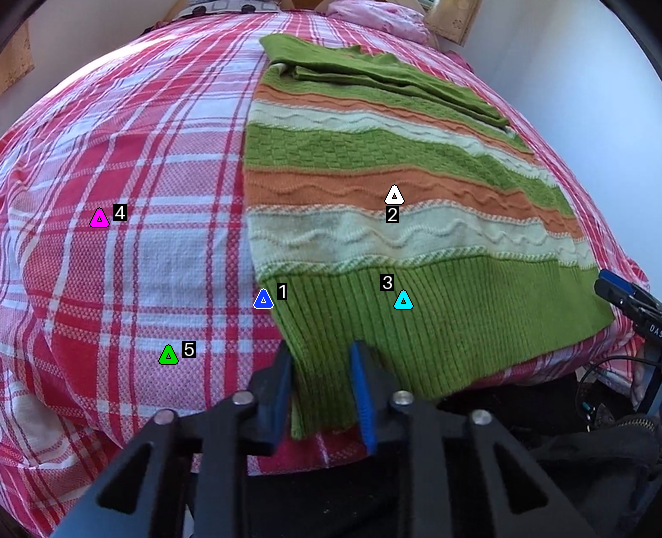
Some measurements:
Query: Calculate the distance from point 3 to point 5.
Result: 12.2 centimetres
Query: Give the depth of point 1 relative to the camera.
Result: 12.9 centimetres
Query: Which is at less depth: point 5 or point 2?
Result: point 5
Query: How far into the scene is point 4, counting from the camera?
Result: 11.4 centimetres
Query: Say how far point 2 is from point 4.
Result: 18.8 centimetres
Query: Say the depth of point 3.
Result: 12.8 centimetres
